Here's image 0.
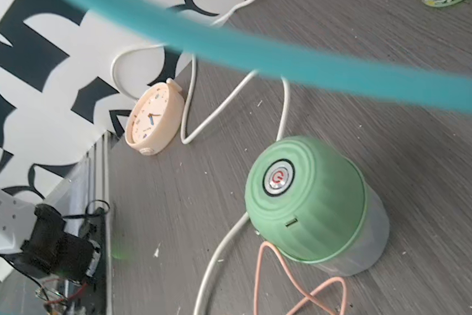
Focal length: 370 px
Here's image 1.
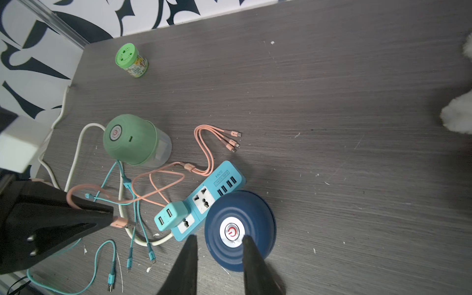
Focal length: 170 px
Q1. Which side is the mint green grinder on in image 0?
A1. right

